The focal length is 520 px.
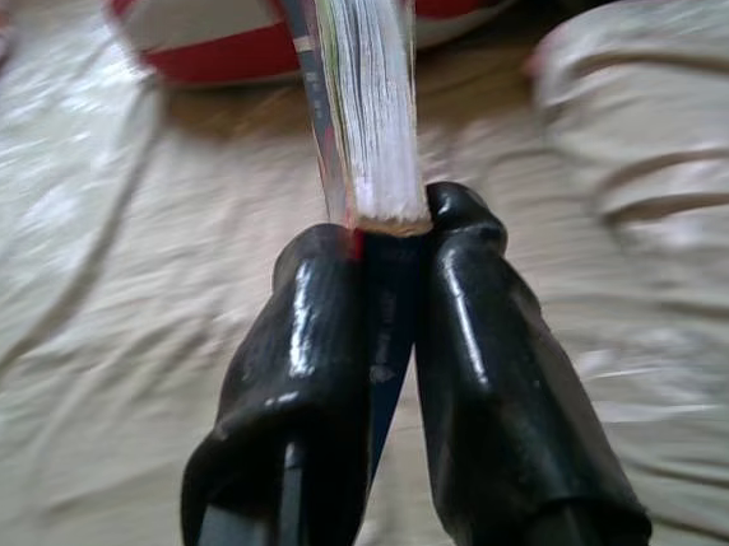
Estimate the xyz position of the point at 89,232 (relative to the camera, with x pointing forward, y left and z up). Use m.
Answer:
(0.606, 0.327, 0.048)

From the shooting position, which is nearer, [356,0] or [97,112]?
[356,0]

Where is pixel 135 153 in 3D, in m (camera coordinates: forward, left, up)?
(0.699, 0.315, 0.164)

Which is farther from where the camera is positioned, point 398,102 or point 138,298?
point 138,298

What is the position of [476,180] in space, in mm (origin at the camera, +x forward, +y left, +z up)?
(563, -124, 103)

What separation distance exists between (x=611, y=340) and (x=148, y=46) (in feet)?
2.28

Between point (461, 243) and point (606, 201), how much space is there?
439 mm

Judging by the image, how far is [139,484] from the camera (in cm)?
39.9

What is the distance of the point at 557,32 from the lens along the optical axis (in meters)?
0.58

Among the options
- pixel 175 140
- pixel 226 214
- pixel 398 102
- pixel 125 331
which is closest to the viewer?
pixel 398 102

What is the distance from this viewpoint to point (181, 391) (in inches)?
17.55

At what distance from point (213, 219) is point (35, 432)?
0.27 m

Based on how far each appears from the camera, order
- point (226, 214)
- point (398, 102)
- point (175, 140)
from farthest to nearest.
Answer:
1. point (175, 140)
2. point (226, 214)
3. point (398, 102)

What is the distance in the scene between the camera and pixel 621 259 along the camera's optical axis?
17.67 inches

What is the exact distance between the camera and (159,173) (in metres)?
0.66

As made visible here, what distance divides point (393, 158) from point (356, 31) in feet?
0.09

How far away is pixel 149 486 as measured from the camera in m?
0.40

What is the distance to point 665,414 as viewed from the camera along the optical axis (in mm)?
351

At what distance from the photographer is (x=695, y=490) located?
0.32 meters

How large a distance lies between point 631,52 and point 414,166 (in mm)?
505

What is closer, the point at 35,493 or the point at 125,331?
the point at 35,493

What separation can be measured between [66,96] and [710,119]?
2.956 feet

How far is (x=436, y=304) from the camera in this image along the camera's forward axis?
0.237 ft
